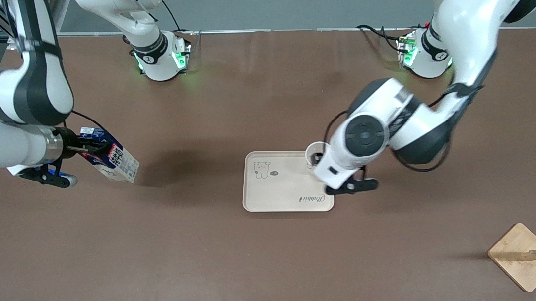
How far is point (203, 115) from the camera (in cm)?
122.8
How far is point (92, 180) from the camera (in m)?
1.14
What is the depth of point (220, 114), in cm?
122.7
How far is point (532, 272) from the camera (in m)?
0.99
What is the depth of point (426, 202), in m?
1.08
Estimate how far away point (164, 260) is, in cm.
104.3
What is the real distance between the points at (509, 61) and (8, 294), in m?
1.94
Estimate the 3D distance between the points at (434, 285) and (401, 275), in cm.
10.0
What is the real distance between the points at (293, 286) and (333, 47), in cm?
92.9
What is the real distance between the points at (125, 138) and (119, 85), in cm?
23.8
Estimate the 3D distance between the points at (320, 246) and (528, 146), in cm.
82.8
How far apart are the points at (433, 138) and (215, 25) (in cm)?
227.1
